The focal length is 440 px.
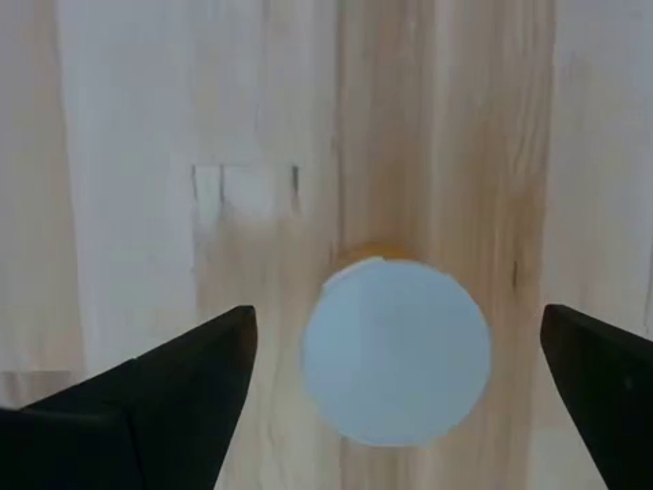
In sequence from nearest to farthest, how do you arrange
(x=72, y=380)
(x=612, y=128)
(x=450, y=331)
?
(x=450, y=331) → (x=612, y=128) → (x=72, y=380)

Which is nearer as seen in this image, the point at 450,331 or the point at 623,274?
the point at 450,331

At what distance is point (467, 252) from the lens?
0.16 meters

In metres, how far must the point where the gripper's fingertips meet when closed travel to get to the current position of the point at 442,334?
0.01

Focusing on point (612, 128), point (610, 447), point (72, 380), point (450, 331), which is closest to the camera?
point (610, 447)

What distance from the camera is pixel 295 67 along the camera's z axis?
15.7cm

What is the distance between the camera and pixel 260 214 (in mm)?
164

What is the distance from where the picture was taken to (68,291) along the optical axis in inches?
6.71

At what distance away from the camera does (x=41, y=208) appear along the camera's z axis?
16.7 cm

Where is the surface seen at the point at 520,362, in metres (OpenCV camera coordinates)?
(0.076, 0.046, 0.166)

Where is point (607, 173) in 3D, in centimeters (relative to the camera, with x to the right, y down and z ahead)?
(10.5, -2.7, 15.6)

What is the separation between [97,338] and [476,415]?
0.490 ft

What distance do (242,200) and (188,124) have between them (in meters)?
0.03

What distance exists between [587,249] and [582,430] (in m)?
0.10

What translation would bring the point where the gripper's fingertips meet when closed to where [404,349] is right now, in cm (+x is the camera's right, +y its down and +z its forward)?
(-0.1, 0.4, -0.8)

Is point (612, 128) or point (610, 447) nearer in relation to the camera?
point (610, 447)

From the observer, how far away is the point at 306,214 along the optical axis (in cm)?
16.3

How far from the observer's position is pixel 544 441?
17.0 cm

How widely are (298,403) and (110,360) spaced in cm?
7.3

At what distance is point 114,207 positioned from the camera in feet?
0.54

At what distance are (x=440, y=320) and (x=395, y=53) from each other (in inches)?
4.00

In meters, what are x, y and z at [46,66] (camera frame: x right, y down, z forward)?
(-0.097, -0.062, 0.161)

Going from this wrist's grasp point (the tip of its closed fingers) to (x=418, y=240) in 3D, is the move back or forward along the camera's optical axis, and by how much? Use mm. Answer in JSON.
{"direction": "forward", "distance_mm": 54}

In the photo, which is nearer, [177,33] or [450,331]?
[450,331]

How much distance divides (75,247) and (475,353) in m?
0.15

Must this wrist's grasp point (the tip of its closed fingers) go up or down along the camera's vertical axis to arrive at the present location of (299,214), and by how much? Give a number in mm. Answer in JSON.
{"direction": "up", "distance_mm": 31}

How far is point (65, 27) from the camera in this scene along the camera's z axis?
159 millimetres
